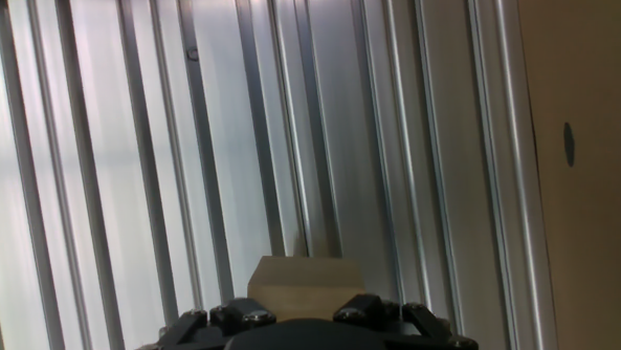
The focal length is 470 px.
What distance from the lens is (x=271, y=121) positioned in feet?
1.074

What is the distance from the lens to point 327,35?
1.072ft

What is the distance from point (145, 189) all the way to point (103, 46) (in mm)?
99

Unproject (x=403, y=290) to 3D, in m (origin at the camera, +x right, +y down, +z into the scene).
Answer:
(0.067, 0.083, 0.338)

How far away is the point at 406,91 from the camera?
33.2cm

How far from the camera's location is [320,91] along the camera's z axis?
32.8cm

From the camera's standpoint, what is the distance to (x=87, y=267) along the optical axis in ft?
1.065

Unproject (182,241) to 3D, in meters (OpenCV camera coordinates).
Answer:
(-0.088, 0.046, 0.327)

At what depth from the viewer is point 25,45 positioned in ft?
1.032

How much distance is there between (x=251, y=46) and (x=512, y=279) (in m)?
0.248

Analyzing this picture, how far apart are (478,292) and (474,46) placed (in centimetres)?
17.5

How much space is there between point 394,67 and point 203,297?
0.208 m

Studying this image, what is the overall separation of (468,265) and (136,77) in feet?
0.873

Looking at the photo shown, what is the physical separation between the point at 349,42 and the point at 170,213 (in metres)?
0.171

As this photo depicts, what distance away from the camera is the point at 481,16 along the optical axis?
333 mm

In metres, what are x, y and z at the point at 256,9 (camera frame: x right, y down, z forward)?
(-0.037, -0.113, 0.323)

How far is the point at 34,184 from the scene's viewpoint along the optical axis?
0.320 metres

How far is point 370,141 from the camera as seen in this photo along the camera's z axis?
13.07 inches
